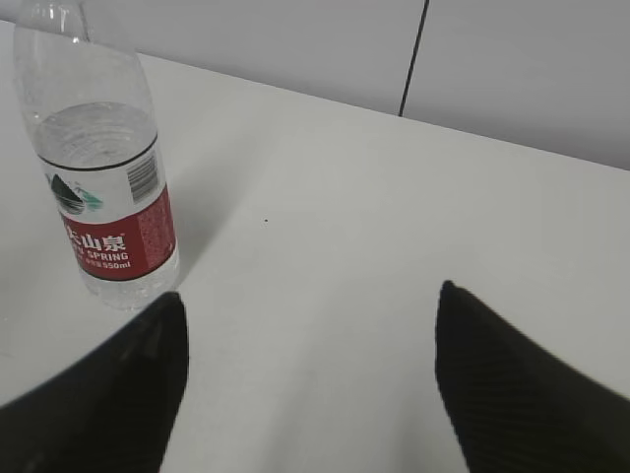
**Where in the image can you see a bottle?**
(99,159)

